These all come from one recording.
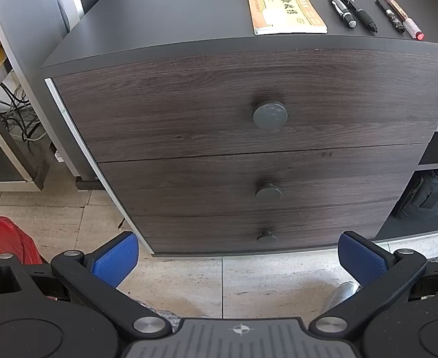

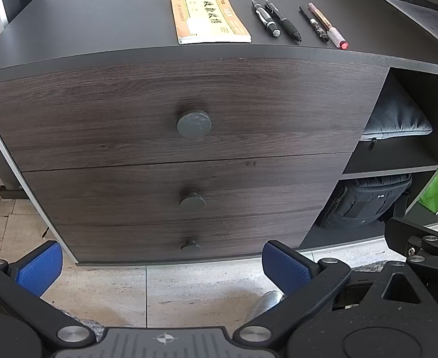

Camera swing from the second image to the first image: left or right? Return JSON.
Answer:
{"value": "left"}
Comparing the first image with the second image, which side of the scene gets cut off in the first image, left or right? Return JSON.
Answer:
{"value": "right"}
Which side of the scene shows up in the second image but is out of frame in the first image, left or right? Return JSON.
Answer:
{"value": "right"}
